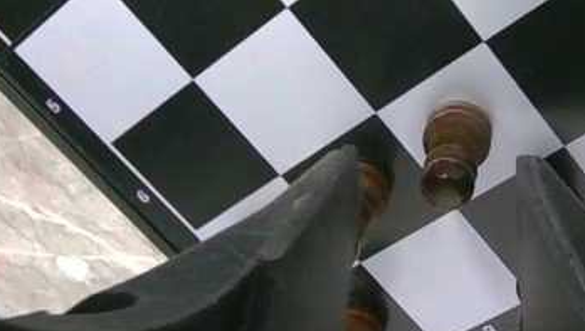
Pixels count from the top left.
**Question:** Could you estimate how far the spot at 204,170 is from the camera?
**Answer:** 196mm

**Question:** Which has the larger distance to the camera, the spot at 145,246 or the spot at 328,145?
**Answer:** The spot at 145,246

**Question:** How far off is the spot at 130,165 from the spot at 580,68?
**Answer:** 117mm

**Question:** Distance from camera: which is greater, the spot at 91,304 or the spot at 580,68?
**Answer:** The spot at 580,68

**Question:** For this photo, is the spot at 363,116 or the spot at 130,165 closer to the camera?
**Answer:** The spot at 363,116

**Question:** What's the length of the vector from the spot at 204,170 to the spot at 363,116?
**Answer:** 46mm

